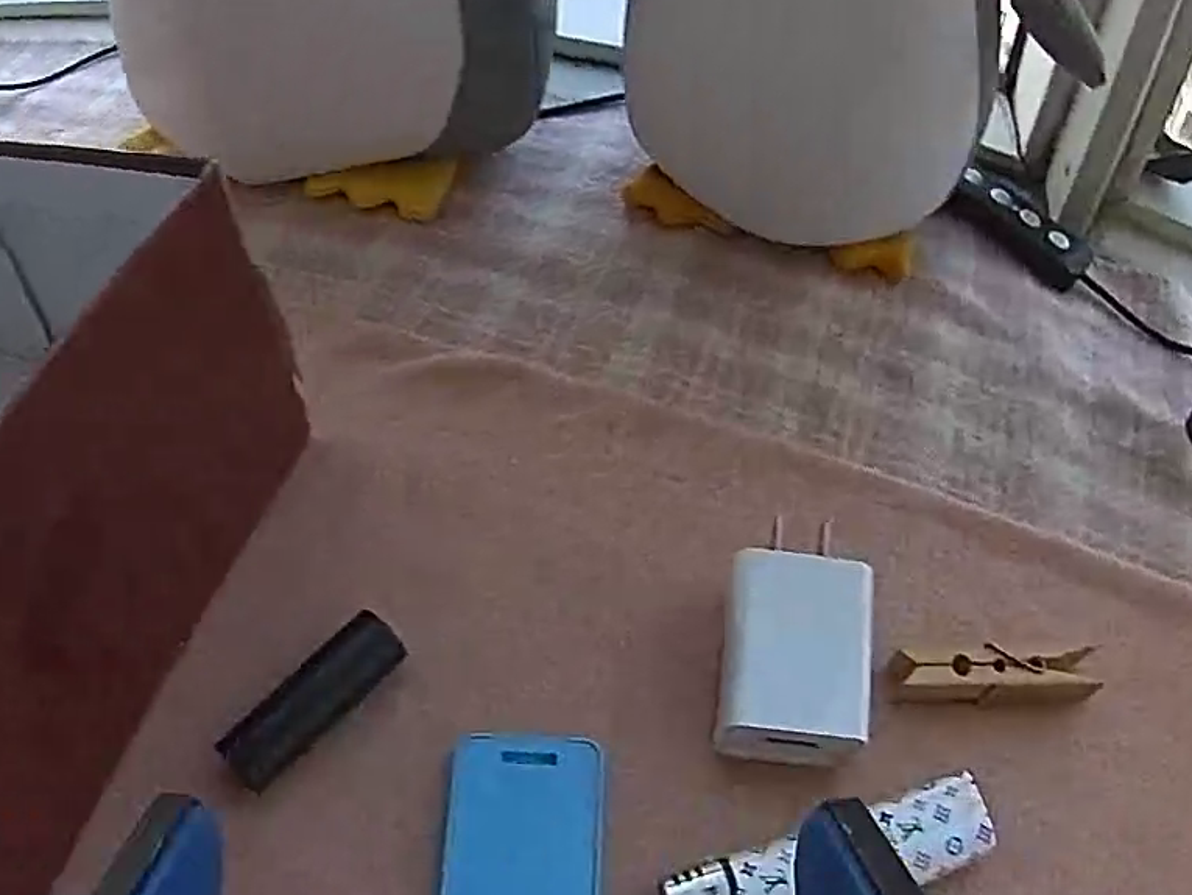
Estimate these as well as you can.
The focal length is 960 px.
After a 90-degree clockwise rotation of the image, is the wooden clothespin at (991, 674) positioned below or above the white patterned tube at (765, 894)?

Below.

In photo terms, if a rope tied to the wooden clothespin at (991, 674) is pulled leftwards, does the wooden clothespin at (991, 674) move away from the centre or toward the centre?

Toward the centre.

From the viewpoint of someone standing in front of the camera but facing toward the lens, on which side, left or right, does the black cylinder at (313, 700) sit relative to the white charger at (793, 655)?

Right.

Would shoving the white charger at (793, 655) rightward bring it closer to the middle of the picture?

No.

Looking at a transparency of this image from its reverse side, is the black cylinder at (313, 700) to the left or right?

Right.

